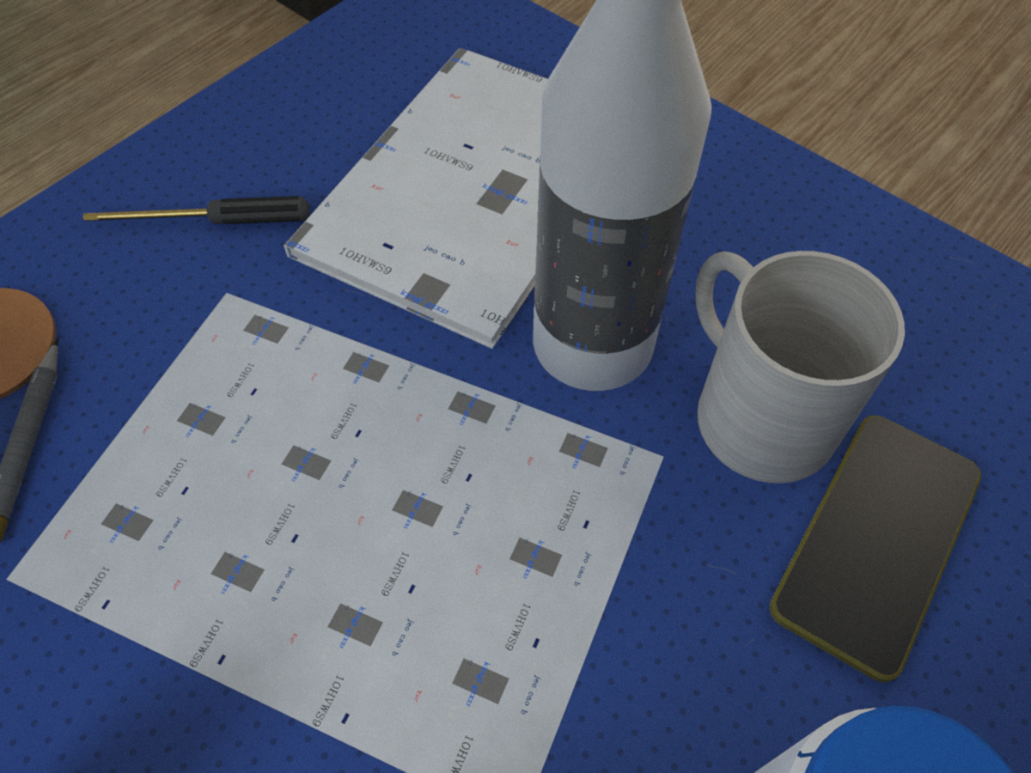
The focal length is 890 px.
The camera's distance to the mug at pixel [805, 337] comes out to 51 cm.
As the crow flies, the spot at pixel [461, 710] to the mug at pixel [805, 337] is 28 cm.
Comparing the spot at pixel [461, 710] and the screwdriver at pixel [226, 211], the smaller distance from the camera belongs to the spot at pixel [461, 710].
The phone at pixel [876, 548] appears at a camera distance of 48 cm.
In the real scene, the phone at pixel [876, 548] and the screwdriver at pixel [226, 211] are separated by 45 cm, point to point.
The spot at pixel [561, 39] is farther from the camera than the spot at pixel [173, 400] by 18 cm.
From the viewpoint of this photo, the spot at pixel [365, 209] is 60 cm away.
